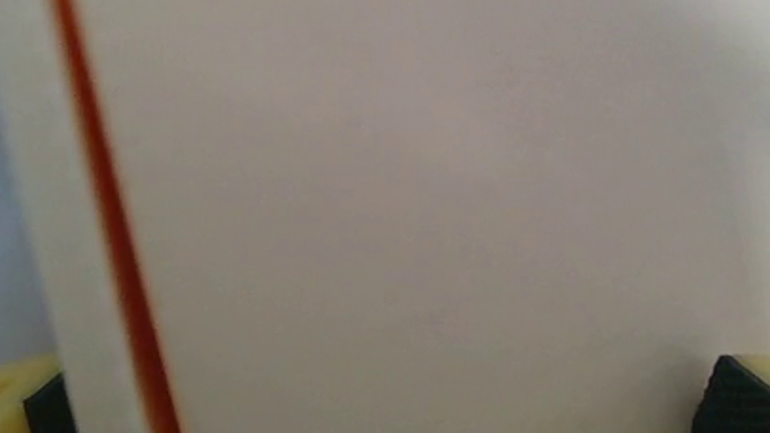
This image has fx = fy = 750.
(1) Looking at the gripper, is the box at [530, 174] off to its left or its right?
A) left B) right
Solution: B)
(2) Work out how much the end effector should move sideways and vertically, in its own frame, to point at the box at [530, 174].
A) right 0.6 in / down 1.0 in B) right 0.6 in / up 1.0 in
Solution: B)
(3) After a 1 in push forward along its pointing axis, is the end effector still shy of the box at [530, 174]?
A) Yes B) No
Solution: B)
